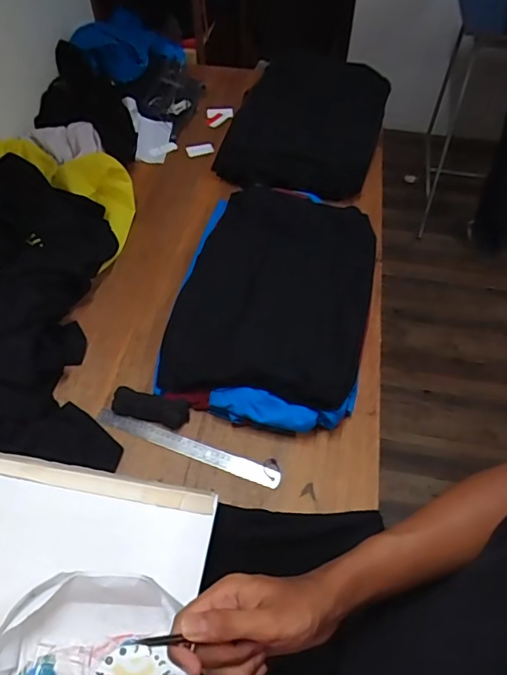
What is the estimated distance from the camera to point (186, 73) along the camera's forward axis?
1.405m

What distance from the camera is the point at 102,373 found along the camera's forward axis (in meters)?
0.894

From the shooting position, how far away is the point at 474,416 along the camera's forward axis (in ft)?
5.644

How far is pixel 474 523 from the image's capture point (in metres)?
0.423

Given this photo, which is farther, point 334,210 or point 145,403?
point 334,210

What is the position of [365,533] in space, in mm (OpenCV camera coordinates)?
(165, 288, 704)

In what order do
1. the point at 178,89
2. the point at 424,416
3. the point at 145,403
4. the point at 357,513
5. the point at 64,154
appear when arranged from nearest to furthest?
the point at 357,513
the point at 145,403
the point at 64,154
the point at 178,89
the point at 424,416

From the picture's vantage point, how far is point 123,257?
105.5 centimetres

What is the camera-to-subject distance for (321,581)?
396 mm

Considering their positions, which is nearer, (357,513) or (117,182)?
(357,513)

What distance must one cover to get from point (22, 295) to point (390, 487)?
4.013ft

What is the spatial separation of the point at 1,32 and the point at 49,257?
675 millimetres

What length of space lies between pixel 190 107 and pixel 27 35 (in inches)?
16.42

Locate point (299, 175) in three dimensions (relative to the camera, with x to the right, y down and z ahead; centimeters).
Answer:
(11.8, -41.4, 127.8)

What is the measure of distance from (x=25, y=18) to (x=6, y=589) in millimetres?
1292

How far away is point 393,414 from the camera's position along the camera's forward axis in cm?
175.6

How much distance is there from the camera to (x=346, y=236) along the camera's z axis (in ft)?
3.653

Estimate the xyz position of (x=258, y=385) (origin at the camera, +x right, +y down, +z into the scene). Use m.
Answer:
(0.007, 0.079, 0.795)

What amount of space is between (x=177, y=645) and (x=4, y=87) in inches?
50.77

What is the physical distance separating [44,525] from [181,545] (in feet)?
0.524

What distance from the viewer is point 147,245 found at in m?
1.087

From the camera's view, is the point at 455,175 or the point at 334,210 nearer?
the point at 334,210

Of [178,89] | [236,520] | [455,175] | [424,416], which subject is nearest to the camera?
[236,520]
